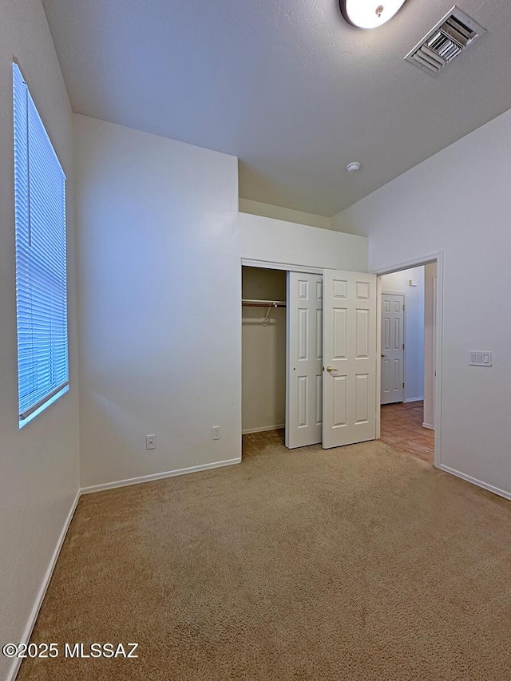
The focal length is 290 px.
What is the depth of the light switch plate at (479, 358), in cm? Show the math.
Endpoints: (469, 359), (492, 359)
Real span ≈ 19.4 cm
Span in pixels = 492 − 469 = 23 px
Depth = focal length × real span ÷ span in pixels = 290 × 19.4 ÷ 23 = 244.6 cm
